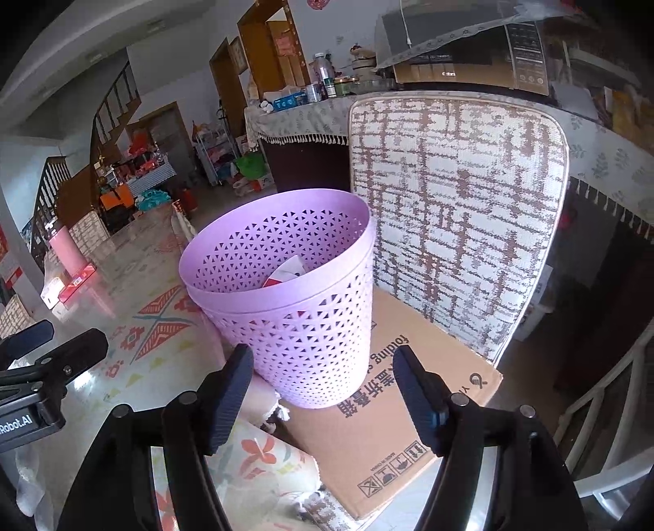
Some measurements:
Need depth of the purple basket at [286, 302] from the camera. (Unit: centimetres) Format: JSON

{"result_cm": 17.9}

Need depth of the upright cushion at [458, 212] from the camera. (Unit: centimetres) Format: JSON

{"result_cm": 34.9}

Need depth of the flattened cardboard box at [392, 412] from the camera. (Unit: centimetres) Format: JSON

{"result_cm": 31.8}

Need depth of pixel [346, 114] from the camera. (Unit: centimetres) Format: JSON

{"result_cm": 79.9}

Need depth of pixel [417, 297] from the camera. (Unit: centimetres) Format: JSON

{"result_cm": 50.1}

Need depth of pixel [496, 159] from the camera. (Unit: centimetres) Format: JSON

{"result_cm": 25.5}

